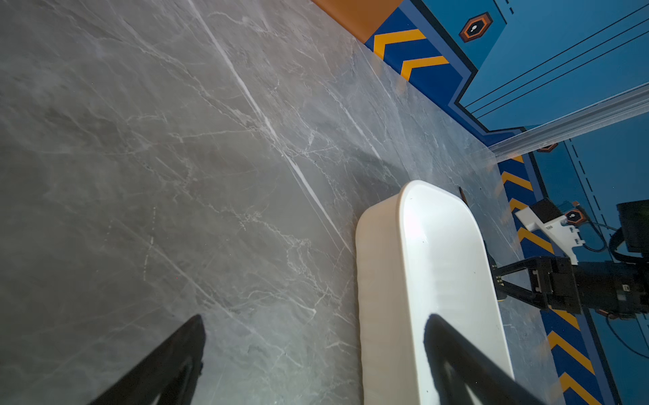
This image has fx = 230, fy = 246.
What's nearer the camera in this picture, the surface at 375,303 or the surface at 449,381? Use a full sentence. Comparing the surface at 375,303 with the surface at 449,381, the nearer to the camera is the surface at 449,381.
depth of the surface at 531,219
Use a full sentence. The surface at 531,219 appears at a camera distance of 352 millimeters.
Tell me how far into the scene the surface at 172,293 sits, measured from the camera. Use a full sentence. The camera is separated from the surface at 172,293 by 134 millimeters.
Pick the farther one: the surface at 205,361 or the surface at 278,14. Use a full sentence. Between the surface at 205,361 and the surface at 278,14, the one lying at greater depth is the surface at 278,14.
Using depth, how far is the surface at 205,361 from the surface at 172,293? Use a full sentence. The surface at 205,361 and the surface at 172,293 sit about 43 millimeters from each other.
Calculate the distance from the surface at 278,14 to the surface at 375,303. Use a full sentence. The vector from the surface at 278,14 to the surface at 375,303 has a length of 303 millimeters.
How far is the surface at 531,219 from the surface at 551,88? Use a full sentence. Going straight from the surface at 531,219 to the surface at 551,88 covers 351 millimeters.
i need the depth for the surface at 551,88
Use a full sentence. From the lens, the surface at 551,88 is about 500 millimeters away.
